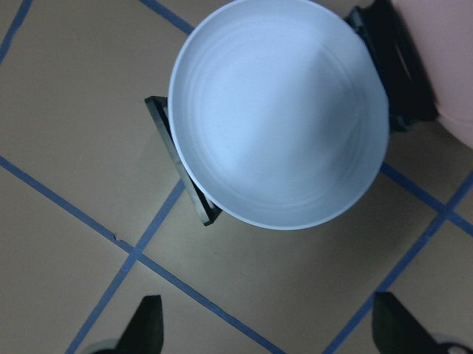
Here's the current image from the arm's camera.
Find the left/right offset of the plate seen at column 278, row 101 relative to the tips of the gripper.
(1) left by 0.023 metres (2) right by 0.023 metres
(2) right by 0.023 metres
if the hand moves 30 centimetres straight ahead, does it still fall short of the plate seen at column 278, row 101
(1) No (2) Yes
(1) No
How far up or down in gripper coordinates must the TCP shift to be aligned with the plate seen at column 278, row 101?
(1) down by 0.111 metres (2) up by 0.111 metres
(2) up by 0.111 metres
